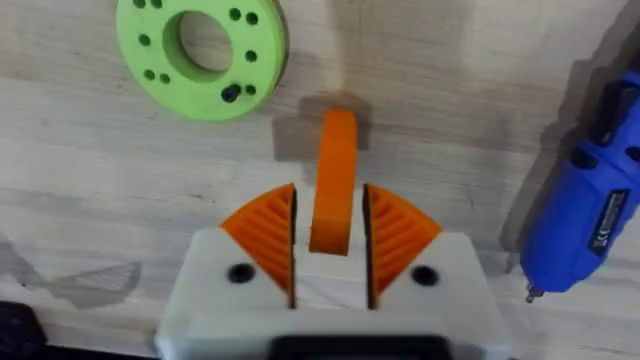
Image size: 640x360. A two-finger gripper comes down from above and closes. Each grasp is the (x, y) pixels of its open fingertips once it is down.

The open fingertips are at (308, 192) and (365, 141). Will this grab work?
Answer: No

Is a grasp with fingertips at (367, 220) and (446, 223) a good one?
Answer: No

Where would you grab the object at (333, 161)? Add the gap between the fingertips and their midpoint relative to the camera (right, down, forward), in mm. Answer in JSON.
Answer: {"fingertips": [[295, 181], [372, 189]], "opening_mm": 41, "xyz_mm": [5, 6, 192]}

